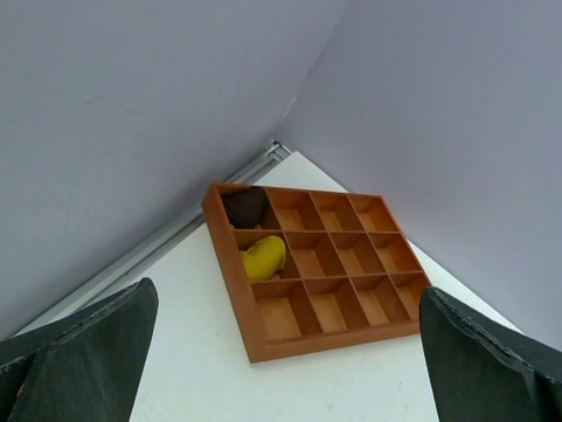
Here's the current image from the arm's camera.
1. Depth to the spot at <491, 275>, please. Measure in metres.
0.841 m
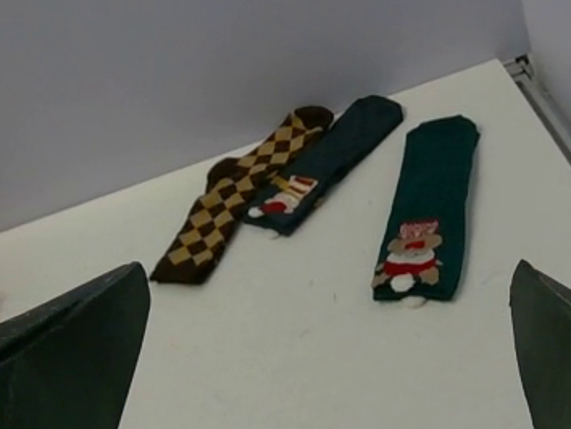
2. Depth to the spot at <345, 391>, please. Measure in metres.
0.541 m
